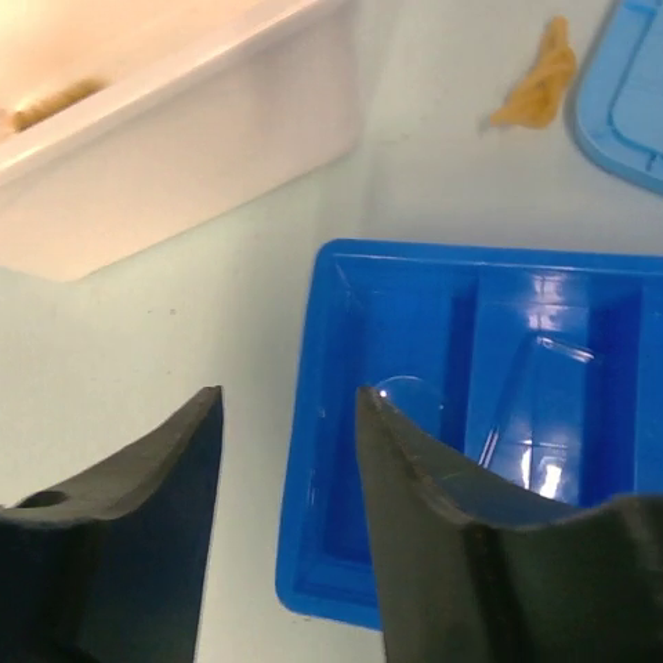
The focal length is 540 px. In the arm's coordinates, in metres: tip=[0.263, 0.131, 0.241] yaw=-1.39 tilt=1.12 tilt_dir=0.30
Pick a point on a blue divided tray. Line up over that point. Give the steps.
Blue divided tray: at (569, 369)
Where the gripper would land: (374, 429)
Error right in the image ≈ 0.123 m
Error up in the image ≈ 0.034 m
Image right, in the arm's axes = (cos(yaw), sin(yaw)) = (cos(-1.39), sin(-1.39)) = (0.180, -0.984)
Image up, in the arm's axes = (-sin(yaw), cos(yaw)) = (0.984, 0.180)
Move = error right * image right + error up * image up = 0.123 * (0.180, -0.984) + 0.034 * (0.984, 0.180) = (0.056, -0.115) m
Target = tip + move = (0.263, 0.131) + (0.056, -0.115) = (0.319, 0.016) m
Length of the move = sqrt(0.056^2 + (-0.115)^2) = 0.128 m
Already lined up (within 0.02 m)? 0.128 >= 0.02, so no
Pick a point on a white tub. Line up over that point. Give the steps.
White tub: at (228, 97)
Where the gripper would land: (374, 429)
Error right in the image ≈ -0.053 m
Error up in the image ≈ 0.162 m
Image right, in the arm's axes = (cos(yaw), sin(yaw)) = (cos(-1.39), sin(-1.39)) = (0.180, -0.984)
Image up, in the arm's axes = (-sin(yaw), cos(yaw)) = (0.984, 0.180)
Move = error right * image right + error up * image up = -0.053 * (0.180, -0.984) + 0.162 * (0.984, 0.180) = (0.150, 0.081) m
Target = tip + move = (0.263, 0.131) + (0.150, 0.081) = (0.413, 0.212) m
Length of the move = sqrt(0.150^2 + 0.081^2) = 0.170 m
Already lined up (within 0.02 m)? 0.170 >= 0.02, so no
